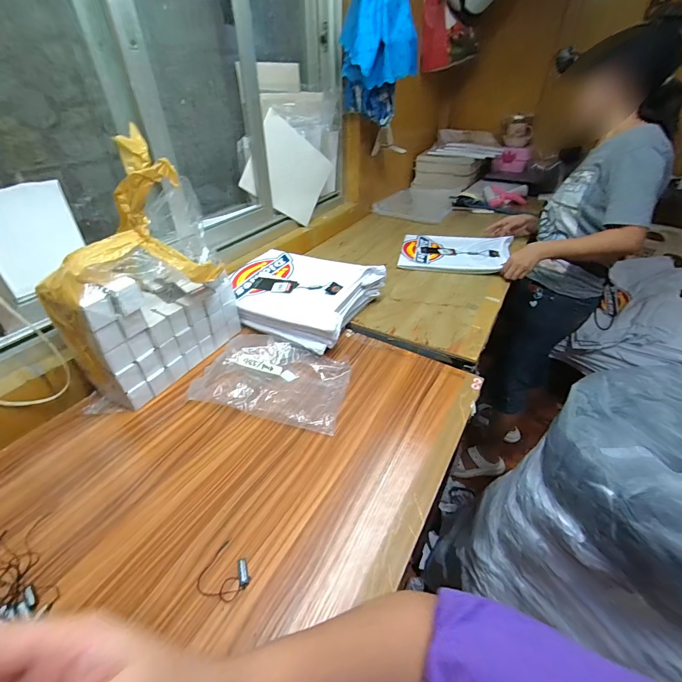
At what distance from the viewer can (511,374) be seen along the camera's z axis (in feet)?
4.198

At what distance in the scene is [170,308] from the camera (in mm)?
635

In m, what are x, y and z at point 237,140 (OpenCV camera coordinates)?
(-0.276, -0.537, 0.921)

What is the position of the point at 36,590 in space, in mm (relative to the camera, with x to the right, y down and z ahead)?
(-351, 288, 398)

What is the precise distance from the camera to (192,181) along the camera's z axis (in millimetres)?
862

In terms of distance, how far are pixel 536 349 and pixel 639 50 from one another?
0.817 m

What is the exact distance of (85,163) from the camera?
0.751 metres

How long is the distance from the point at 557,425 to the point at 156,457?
2.482 feet

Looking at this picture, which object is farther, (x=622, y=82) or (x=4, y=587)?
(x=622, y=82)

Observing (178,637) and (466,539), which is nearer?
(178,637)

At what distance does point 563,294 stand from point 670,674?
847 millimetres

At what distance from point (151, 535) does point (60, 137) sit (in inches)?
31.06

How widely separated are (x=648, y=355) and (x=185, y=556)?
5.592ft

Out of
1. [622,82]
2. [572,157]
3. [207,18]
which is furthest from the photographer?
[572,157]

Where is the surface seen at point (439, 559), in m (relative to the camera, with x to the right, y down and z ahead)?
(0.309, 0.683, 1.079)

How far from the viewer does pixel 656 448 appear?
643 millimetres

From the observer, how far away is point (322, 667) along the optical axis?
0.679 feet

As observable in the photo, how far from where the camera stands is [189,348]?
2.211ft

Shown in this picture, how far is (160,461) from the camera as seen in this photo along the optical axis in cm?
53.9

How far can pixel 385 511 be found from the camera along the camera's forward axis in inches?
18.34

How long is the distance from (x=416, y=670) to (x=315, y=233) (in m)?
1.142

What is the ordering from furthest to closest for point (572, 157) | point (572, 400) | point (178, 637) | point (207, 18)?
1. point (572, 157)
2. point (207, 18)
3. point (572, 400)
4. point (178, 637)

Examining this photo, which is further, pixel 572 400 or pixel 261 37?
pixel 261 37
